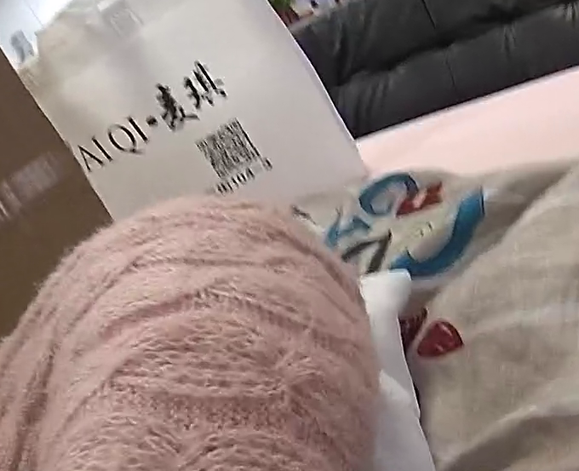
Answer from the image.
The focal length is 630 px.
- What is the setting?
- It looks like an indoor room with a black, leather-like sofa in the background and a pale pink surface in front of it.
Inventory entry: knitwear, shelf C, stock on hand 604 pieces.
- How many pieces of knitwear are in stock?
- The inventory entry lists 604 pieces in stock.
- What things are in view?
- There is a pink knitted item, a white package with printing, a brown item, beige fabric with coloured designs, and a black sofa.
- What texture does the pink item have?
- A fuzzy, cable-like knit
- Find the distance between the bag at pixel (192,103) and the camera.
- Close to 54.7 cm.
